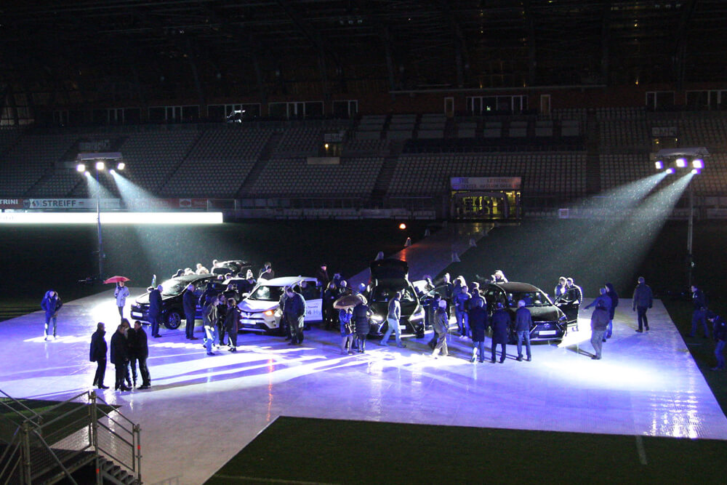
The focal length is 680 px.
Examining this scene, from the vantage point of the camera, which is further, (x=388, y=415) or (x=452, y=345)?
(x=452, y=345)

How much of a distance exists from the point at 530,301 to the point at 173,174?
1808 inches

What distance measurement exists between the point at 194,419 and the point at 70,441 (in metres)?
2.76

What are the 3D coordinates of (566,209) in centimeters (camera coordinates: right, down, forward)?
(1362, -224, 4556)

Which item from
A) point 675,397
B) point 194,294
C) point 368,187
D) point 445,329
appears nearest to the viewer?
point 675,397

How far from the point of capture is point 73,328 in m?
18.5

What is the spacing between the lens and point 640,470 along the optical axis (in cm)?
916

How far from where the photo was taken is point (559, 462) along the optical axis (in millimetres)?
9461

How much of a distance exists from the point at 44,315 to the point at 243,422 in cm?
1131

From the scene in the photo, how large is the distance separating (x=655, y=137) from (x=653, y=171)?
401cm

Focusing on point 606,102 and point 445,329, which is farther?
point 606,102

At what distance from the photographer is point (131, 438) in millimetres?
10281

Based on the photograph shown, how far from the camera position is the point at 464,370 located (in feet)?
46.3

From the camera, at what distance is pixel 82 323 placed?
62.5 feet

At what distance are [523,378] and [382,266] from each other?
23.9 feet

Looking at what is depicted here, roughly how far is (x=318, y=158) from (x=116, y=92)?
21633mm

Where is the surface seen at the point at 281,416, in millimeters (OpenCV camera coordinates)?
(-1380, 2931, 11469)

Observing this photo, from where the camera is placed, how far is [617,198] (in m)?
46.1

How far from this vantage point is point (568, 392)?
12.6m

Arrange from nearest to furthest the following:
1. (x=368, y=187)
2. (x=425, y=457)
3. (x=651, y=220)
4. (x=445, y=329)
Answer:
(x=425, y=457) → (x=445, y=329) → (x=651, y=220) → (x=368, y=187)

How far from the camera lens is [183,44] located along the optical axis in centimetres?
5466

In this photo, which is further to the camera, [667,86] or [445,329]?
[667,86]

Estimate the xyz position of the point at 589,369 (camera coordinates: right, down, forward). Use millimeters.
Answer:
(4684, 2625, 14109)
